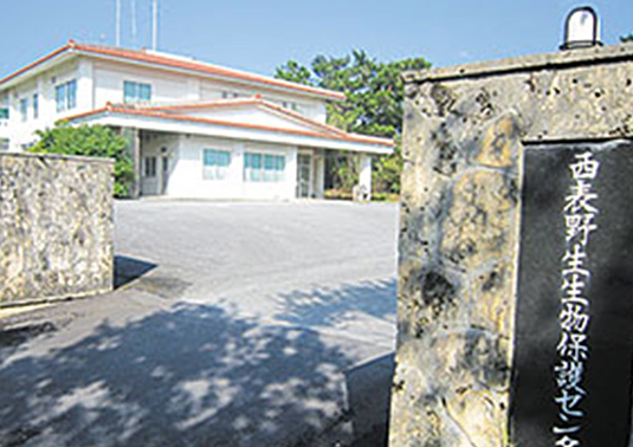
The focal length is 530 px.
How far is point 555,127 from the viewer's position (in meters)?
2.12

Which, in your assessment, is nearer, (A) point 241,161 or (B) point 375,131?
(A) point 241,161

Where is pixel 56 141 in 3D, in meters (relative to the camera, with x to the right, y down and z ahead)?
(-10.23, -3.23, 20.23)

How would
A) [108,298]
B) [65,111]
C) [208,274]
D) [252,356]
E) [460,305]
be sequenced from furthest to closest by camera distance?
1. [65,111]
2. [208,274]
3. [108,298]
4. [252,356]
5. [460,305]

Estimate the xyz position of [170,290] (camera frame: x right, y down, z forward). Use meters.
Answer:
(-2.12, 0.97, 7.57)

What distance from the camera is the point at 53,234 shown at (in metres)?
7.01

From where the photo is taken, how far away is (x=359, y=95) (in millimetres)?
42437

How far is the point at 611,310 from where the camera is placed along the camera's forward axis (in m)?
2.00

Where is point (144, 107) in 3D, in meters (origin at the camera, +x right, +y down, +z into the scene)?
(-7.08, -4.81, 21.41)

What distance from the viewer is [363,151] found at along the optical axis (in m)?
28.6

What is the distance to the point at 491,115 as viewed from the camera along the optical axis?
229 centimetres

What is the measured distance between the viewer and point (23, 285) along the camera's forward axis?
6712 millimetres

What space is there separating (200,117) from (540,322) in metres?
21.6

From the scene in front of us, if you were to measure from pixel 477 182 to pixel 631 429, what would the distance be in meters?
1.09

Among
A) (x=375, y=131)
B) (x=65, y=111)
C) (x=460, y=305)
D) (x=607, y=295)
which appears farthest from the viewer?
(x=375, y=131)

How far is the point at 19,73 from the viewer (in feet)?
86.7

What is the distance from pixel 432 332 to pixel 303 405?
182 cm

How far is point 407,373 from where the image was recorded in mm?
2514

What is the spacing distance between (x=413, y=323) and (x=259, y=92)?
28005 mm

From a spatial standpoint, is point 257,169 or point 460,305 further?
point 257,169

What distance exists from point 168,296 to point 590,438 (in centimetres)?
605

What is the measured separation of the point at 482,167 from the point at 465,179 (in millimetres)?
87

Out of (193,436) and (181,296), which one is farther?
(181,296)
